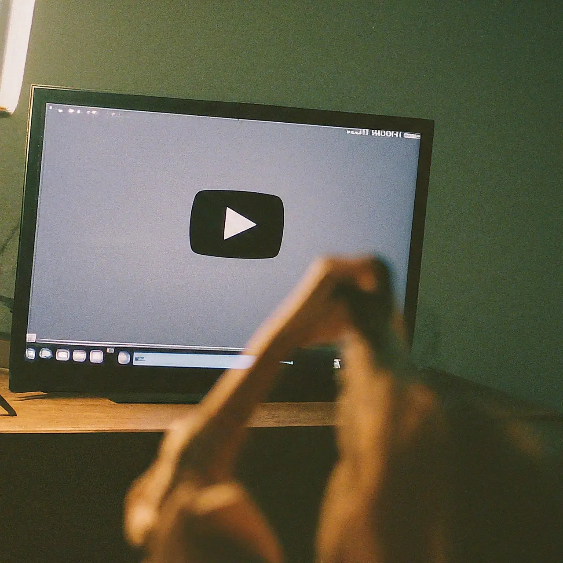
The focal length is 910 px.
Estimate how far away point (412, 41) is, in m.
1.535
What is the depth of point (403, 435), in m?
1.070
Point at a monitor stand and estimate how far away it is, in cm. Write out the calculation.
Position in the image: (157, 397)
Endpoints: (107, 397), (202, 397)
Span in the image = 202 - 107 = 95 px
Physical span ≈ 13.4 cm
Depth = focal length · physical span / span in the image = 910 · 13.4 / 95 = 128.4 cm
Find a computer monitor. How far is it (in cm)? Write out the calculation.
Position in the image: (195, 231)
Endpoints: (16, 288), (428, 153)
Span in the image = √((428 - 16)² + (288 - 153)²) = 434 px
Physical span ≈ 60.3 cm
Depth = focal length · physical span / span in the image = 910 · 60.3 / 434 = 126.4 cm
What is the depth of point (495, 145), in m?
1.578
